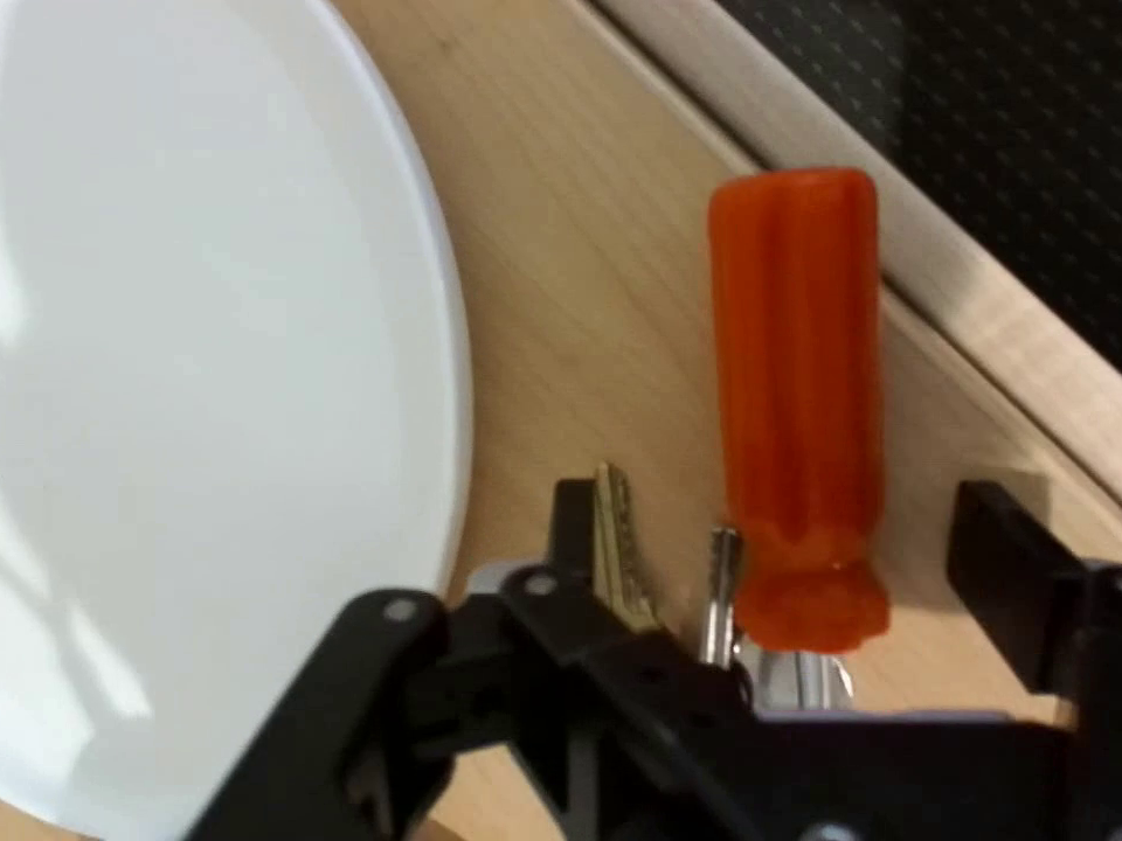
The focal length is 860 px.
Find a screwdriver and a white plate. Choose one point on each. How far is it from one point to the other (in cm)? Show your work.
Screwdriver: pixel (804, 386), depth ≈ 15.5 cm
White plate: pixel (226, 351), depth ≈ 21.6 cm
Gap in the image plane ≈ 13.3 cm
Depth gap = 21.6 - 15.5 = 6.1 cm
Straight-line distance = sqrt(gap in the image plane^2 + depth gap^2) = sqrt(13.3^2 + 6.1^2) = 14.6 cm
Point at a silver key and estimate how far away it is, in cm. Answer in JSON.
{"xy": [718, 596], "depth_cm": 17.8}
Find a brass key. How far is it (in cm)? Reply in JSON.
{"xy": [617, 544], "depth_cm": 18.1}
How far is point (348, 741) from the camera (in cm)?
9.3
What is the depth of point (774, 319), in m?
0.154
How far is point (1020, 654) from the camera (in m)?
0.140
